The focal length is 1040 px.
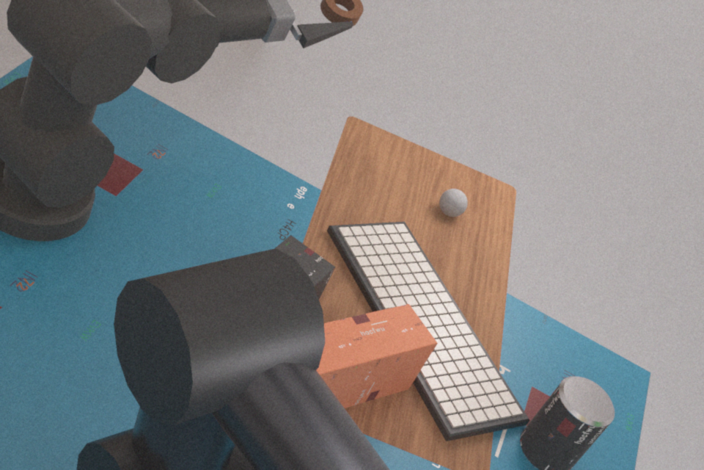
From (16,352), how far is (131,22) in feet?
1.227

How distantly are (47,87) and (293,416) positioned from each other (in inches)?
21.86

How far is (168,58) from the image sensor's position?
131.5cm

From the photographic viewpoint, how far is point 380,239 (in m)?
1.467

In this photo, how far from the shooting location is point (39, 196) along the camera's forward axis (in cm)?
119.2

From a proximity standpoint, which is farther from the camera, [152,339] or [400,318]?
[400,318]

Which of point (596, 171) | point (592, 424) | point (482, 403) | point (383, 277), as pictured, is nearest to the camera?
point (592, 424)

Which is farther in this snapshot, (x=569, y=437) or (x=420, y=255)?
(x=420, y=255)

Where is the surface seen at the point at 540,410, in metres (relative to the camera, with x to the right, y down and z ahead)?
(0.230, 0.214, 1.271)

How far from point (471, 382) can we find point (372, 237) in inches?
10.22

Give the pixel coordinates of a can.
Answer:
[567,424]

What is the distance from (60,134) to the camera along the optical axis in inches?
46.22

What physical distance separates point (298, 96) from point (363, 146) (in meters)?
1.265

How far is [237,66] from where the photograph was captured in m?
2.874

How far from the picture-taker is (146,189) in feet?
4.554

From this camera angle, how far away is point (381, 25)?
335.1 cm

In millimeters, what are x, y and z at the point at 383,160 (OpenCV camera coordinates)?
(50, -117, 1640)

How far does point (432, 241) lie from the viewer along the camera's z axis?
1536 millimetres
